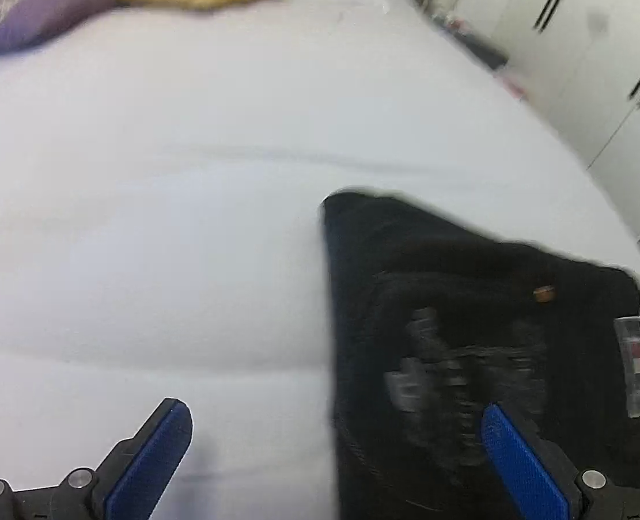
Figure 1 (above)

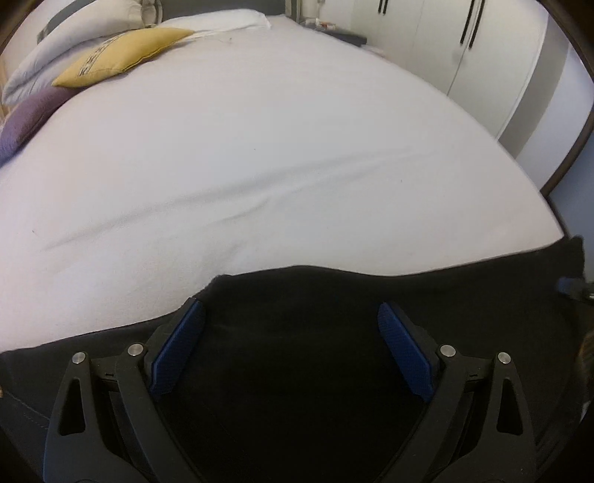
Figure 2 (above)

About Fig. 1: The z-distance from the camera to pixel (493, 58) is 1581 mm.
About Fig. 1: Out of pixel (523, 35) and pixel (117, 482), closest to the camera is pixel (117, 482).
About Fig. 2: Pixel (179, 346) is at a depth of 80 mm.
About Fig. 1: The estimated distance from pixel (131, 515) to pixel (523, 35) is 2543 mm.
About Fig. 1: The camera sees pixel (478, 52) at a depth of 1560 mm.
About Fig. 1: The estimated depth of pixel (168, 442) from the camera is 90 mm.
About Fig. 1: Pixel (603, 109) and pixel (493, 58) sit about 667 mm from each other.
